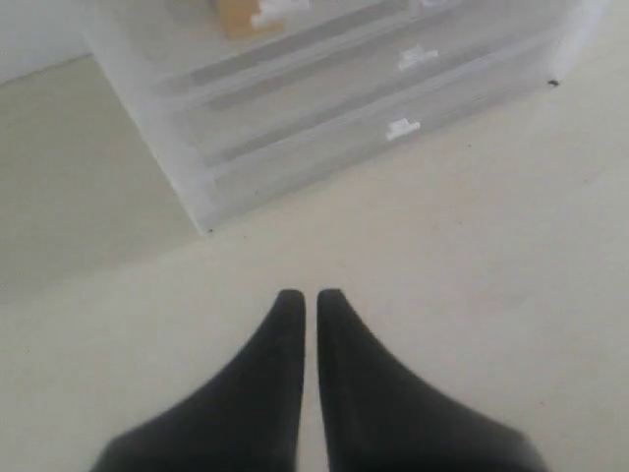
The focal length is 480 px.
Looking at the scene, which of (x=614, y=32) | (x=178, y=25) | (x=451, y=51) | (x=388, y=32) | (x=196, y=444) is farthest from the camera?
(x=614, y=32)

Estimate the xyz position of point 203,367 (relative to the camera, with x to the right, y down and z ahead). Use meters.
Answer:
(-0.075, 0.106, 0.337)

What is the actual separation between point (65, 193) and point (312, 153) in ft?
0.71

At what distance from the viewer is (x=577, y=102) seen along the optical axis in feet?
1.41

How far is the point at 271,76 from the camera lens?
280mm

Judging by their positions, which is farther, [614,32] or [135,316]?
[614,32]

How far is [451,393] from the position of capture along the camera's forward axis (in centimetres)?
32.1

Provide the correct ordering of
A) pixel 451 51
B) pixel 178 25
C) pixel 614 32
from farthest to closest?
pixel 614 32 → pixel 451 51 → pixel 178 25

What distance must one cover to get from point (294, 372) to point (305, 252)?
0.970ft

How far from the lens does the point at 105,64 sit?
23.9 cm

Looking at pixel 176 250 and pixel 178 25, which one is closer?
pixel 178 25

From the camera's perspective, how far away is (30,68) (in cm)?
47.0

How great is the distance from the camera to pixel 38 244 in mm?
391

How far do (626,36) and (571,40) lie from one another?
130 mm

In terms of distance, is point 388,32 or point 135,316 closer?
point 388,32

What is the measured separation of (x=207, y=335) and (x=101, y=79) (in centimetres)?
28.6

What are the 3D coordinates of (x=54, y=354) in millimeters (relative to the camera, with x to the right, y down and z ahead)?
(-183, 99, 346)

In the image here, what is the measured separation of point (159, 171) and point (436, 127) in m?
0.24

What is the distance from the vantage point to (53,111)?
18.08 inches

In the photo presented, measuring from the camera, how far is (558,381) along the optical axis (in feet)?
1.06

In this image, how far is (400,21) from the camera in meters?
0.29

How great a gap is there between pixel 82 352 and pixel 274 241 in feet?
0.52

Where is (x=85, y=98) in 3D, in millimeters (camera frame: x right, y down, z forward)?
(-216, -110, 465)
